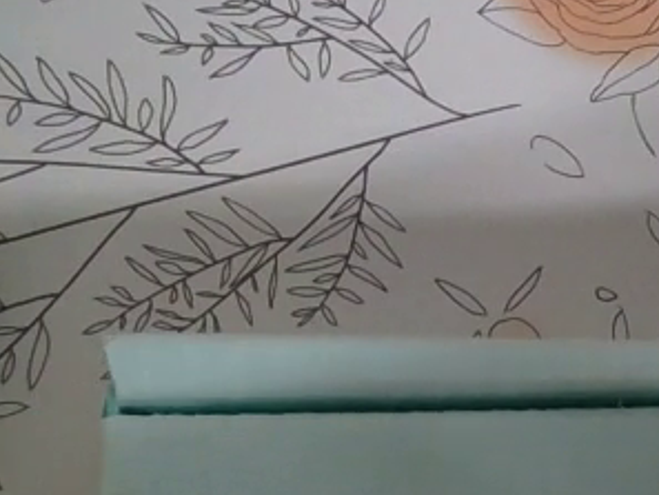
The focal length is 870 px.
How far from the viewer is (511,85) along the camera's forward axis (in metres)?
0.15

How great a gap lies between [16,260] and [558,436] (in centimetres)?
8.1

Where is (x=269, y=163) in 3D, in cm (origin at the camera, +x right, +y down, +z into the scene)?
(-0.9, -1.3, 13.8)

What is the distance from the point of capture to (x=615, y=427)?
8.6 centimetres

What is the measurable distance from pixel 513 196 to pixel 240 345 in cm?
6.9

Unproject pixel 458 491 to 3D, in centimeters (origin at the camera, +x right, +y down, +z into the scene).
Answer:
(1.3, 2.4, 8.3)

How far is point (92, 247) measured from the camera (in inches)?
5.16

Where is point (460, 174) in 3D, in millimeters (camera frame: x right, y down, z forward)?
(22, -12, 141)

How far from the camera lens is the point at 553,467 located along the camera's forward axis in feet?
0.28

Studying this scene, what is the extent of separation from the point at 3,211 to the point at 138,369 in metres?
0.05

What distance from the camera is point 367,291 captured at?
0.13 m

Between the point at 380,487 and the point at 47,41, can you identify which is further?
the point at 47,41

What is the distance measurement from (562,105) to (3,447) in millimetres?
101

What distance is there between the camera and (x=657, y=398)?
8.8 cm

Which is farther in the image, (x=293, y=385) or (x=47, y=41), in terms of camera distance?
(x=47, y=41)

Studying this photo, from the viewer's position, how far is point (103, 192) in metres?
0.13

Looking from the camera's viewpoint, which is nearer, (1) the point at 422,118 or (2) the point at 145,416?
(2) the point at 145,416

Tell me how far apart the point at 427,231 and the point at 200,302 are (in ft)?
0.12

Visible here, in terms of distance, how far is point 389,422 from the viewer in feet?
0.28

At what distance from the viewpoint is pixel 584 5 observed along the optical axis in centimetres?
15.3

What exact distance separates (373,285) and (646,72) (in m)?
0.07
